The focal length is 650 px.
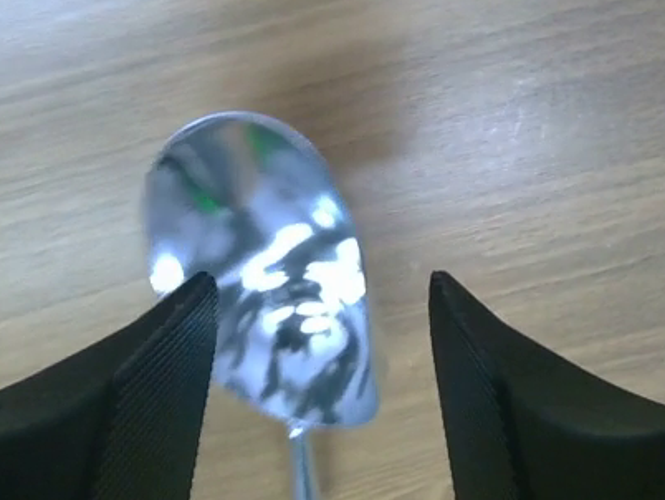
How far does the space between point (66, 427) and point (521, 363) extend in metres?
0.06

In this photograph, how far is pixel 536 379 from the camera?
86mm

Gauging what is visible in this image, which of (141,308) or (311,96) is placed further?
(141,308)

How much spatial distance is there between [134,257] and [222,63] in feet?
0.23

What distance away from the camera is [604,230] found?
21.5cm

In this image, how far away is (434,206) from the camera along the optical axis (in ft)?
0.69

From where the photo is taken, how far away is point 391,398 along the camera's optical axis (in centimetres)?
24.6

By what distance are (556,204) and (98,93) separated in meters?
0.15

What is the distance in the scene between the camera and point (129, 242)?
214mm

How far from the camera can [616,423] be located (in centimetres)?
6.5

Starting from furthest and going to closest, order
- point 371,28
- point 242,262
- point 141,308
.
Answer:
1. point 141,308
2. point 371,28
3. point 242,262

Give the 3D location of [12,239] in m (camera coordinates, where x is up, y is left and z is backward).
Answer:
(0.004, 0.104, -0.212)

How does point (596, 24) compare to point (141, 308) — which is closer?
point (596, 24)

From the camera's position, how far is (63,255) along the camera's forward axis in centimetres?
21.5

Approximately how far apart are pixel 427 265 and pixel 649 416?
152 mm

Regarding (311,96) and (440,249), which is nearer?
(311,96)

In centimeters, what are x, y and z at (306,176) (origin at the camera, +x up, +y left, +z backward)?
(1.5, 0.5, -13.4)

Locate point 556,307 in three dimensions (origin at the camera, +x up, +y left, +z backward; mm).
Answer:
(-20, -79, -229)

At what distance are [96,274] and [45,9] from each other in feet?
0.28

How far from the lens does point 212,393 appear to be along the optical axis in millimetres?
242

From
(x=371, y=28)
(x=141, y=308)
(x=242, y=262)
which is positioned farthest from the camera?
(x=141, y=308)

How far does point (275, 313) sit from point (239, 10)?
0.09 m

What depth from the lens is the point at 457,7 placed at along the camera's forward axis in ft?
0.59
